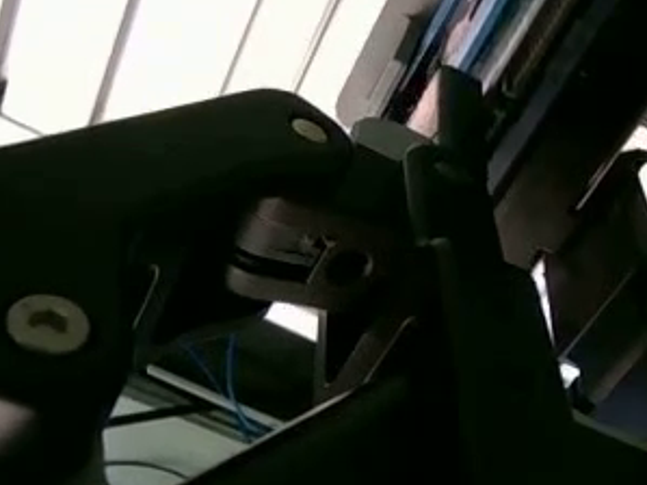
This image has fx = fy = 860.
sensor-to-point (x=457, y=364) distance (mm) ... 80
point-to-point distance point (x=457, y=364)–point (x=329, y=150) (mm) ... 41
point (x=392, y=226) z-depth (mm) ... 113
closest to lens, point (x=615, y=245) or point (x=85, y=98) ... point (x=615, y=245)
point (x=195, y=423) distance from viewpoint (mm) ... 1376
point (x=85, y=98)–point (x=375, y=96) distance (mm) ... 113
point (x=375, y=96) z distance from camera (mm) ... 287
